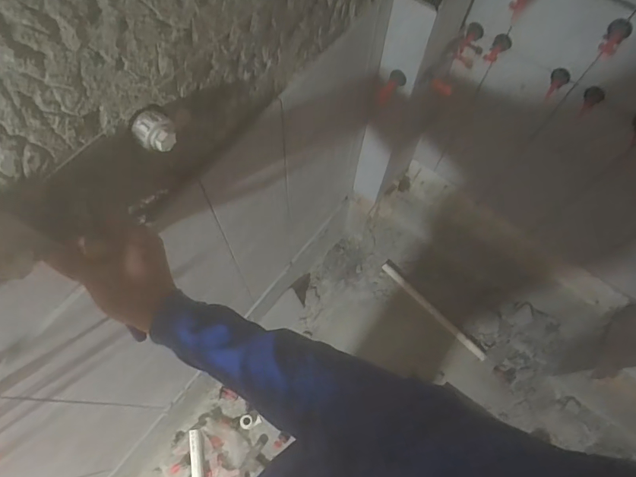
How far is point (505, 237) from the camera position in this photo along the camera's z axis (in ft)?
4.118

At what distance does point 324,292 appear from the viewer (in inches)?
60.09

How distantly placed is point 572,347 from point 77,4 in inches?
61.77

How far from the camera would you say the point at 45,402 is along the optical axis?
525 mm

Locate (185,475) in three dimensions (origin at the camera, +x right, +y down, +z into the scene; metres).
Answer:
(-0.394, 0.701, 1.269)

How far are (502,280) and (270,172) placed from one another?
1022mm

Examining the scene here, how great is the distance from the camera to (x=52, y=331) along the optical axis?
45.0cm

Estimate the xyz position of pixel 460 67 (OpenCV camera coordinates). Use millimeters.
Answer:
(299, -358, 896)

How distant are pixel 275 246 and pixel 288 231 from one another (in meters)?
0.047

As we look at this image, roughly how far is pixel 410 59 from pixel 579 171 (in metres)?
0.546

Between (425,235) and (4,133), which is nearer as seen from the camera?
(4,133)

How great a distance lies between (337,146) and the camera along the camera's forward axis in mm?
865

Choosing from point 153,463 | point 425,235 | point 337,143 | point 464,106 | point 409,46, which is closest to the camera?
point 409,46

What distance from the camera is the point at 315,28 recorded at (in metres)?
0.562

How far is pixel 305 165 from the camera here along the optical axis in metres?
0.788

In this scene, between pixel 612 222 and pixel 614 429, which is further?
pixel 614 429

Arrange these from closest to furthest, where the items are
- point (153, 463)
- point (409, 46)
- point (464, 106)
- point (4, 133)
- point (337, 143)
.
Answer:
1. point (4, 133)
2. point (409, 46)
3. point (337, 143)
4. point (464, 106)
5. point (153, 463)

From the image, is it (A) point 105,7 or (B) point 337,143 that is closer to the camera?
(A) point 105,7

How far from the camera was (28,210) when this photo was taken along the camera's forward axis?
0.343 metres

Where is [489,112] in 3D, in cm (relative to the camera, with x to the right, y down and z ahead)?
(38.3, -28.2, 95.5)

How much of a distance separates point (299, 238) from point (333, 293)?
494 millimetres

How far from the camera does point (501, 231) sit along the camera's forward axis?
4.115 feet

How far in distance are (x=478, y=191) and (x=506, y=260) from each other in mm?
271
